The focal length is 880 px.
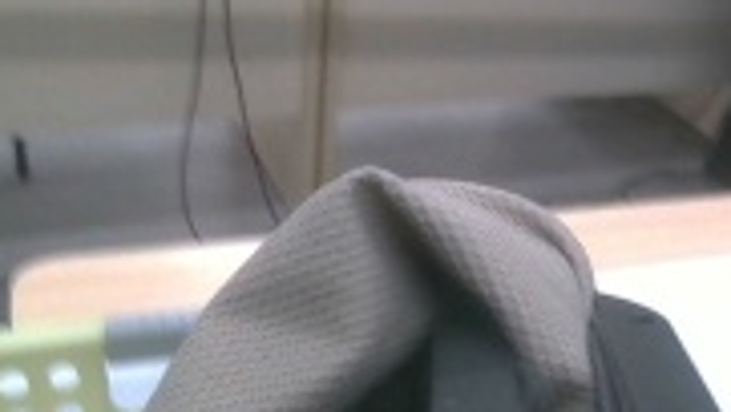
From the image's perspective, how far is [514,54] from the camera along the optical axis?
1.689 meters

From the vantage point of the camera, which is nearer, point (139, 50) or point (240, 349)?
point (240, 349)

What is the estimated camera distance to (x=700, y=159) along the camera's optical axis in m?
2.094

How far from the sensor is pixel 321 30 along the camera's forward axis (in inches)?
60.67

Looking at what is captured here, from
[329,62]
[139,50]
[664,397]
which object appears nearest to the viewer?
[664,397]

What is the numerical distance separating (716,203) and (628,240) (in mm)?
101

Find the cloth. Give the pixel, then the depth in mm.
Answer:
(393,288), 96 mm

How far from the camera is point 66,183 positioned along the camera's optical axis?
1696 millimetres

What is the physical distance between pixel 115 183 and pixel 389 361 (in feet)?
5.515

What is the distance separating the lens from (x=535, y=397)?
0.285ft

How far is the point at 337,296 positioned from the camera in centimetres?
9.6

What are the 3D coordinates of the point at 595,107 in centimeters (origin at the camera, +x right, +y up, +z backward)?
(60.7, 25.8, -229.8)

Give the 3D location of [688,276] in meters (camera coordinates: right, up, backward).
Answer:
(0.188, -0.040, -0.492)

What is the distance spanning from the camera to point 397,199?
0.097 meters

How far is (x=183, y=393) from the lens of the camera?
0.092 m

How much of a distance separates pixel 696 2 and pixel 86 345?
1704 mm

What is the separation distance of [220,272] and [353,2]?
1125 mm

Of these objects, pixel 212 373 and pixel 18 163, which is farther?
pixel 18 163
